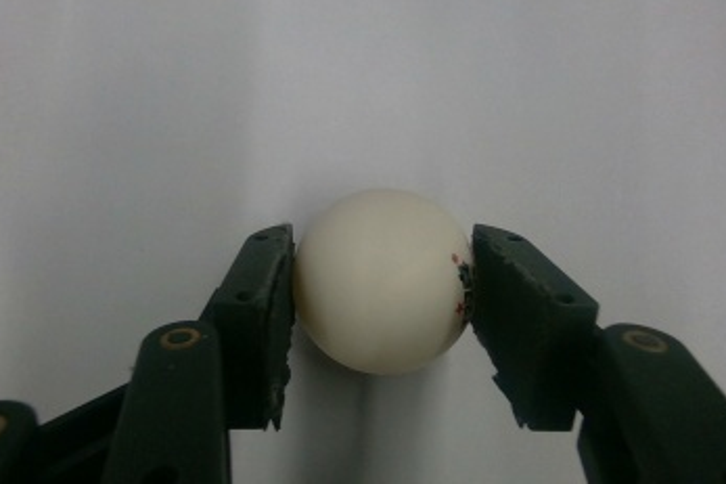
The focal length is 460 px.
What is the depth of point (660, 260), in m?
0.13
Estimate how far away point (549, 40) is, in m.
0.13
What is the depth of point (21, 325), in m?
0.12
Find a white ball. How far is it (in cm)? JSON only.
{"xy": [383, 256], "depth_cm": 7.8}
